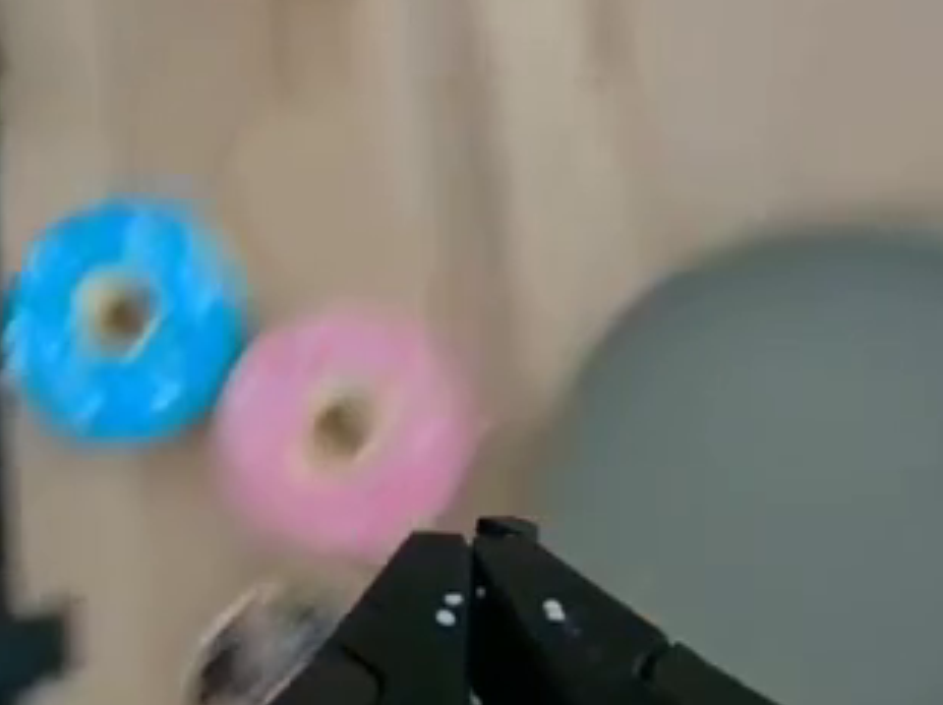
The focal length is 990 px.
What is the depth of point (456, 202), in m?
0.344
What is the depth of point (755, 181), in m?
0.332
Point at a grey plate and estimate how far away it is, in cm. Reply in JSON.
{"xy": [874, 486], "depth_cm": 31.1}
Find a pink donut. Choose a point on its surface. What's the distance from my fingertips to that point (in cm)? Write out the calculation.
Where the fingertips would meet: at (461, 554), depth: about 10.9 cm
Pink donut: at (346, 431), depth: about 32.3 cm
Forward = object depth - fingertip depth = 32.3 - 10.9 = 21.4 cm
Right of the fingertips: about -1.7 cm
Down from the fingertips: about -0.4 cm
Distance = sqrt(forward^2 + right^2 + down^2) = sqrt(21.4^2 + (-1.7)^2 + (-0.4)^2) = 21.5 cm
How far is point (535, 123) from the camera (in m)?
0.344
